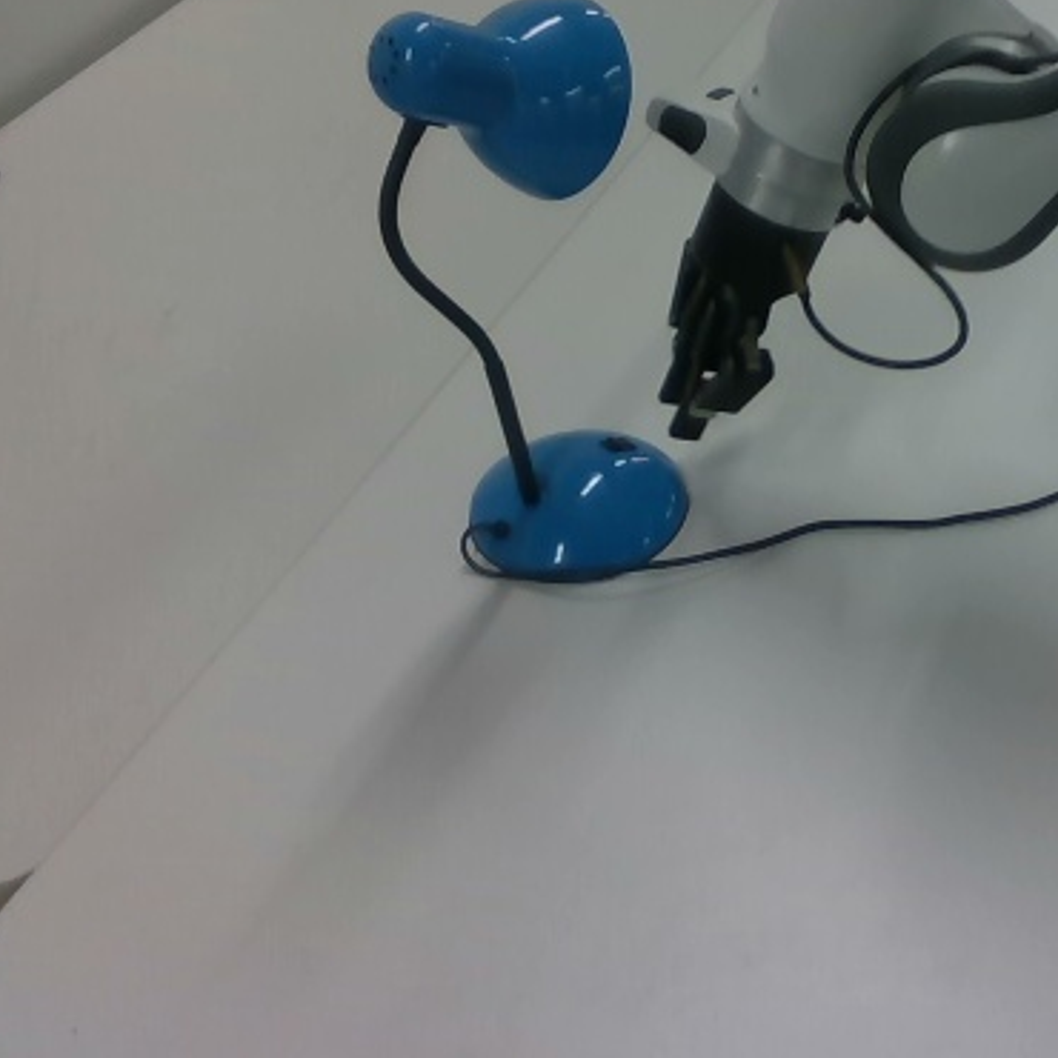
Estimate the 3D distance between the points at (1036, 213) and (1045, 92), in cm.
5.9
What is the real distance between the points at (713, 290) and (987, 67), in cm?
24.8
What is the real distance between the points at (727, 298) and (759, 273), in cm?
3.8
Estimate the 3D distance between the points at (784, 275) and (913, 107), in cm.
17.3
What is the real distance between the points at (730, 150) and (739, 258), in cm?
6.6
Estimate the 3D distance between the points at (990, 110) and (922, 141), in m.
0.036
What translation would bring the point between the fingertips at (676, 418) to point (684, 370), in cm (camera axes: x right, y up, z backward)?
0.6, 3.1, 0.6
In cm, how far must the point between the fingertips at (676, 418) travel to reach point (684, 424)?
3.4
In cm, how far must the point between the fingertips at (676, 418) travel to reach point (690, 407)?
4.1
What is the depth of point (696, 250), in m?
1.028
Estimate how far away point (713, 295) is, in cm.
106.2
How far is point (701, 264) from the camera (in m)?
1.024
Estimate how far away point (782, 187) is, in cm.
97.0
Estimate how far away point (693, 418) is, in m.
1.087
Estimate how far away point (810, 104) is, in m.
0.944
